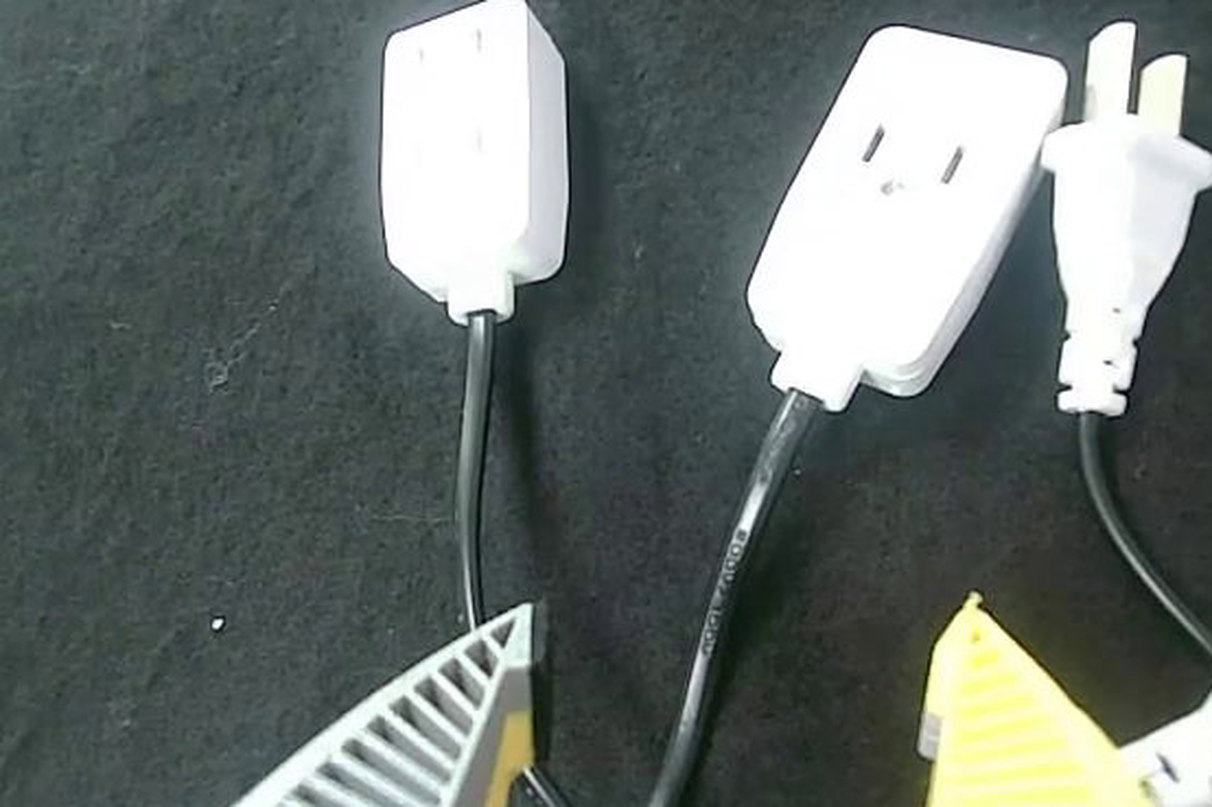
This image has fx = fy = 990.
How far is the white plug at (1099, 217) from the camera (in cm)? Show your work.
Real size ≈ 1.9 cm
Edge pixels: (1054, 200), (1181, 249)
Apparent size = sqrt((1181 - 1054)^2 + (249 - 200)^2) = 136 px
Depth = focal length * real size / apparent size = 990 * 1.9 / 136 = 13.8 cm
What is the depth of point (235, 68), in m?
0.22
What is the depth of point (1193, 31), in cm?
15.2
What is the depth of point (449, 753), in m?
0.10
